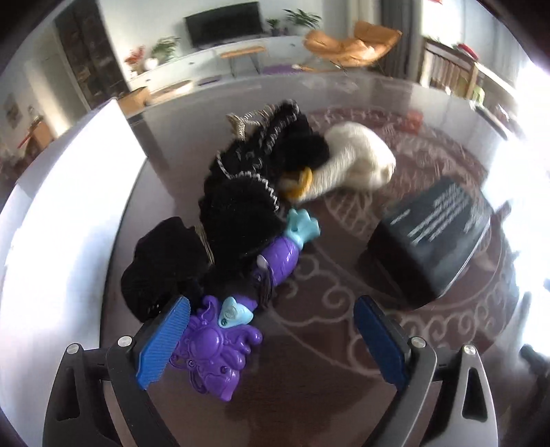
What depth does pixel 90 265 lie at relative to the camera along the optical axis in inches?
5.48

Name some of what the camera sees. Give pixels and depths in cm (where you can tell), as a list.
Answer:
- white panel (69,219)
- small black pouch (161,265): 10.7 cm
- purple plastic toy (212,347): 10.1 cm
- black box (432,237): 11.4 cm

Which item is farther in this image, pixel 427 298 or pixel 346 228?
pixel 346 228

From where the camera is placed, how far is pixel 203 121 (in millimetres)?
289

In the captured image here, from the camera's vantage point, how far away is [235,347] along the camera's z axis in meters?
0.107

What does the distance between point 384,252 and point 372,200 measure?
2.42 inches

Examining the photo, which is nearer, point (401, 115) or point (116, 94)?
point (401, 115)

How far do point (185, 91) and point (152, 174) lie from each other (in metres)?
2.365

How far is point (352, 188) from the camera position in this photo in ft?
0.575

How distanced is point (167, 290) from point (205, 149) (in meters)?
0.202

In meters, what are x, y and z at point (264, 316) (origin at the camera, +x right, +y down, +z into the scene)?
(-0.004, 0.053, 0.138)

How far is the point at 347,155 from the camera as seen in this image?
154 millimetres

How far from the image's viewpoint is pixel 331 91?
12.09 inches

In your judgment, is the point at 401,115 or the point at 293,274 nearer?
the point at 293,274

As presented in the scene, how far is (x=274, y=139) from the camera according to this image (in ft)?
0.490

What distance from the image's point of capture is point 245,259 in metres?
0.127

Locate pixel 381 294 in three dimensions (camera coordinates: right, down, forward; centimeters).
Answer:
(8.0, 4.0, 13.4)

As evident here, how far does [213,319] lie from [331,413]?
0.099 m
